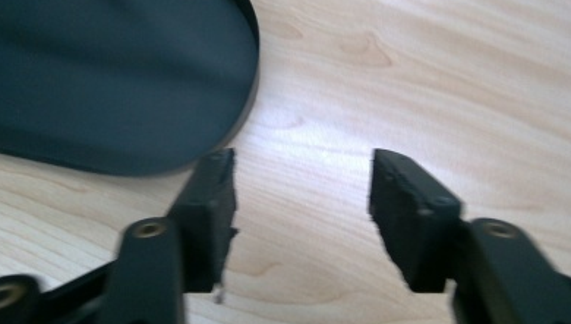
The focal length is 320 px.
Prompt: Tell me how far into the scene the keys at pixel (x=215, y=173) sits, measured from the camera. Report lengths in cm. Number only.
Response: Not in frame.

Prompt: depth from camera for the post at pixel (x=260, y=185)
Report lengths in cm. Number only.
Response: No post visible.

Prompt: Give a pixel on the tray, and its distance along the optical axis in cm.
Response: (x=100, y=69), 21.3 cm

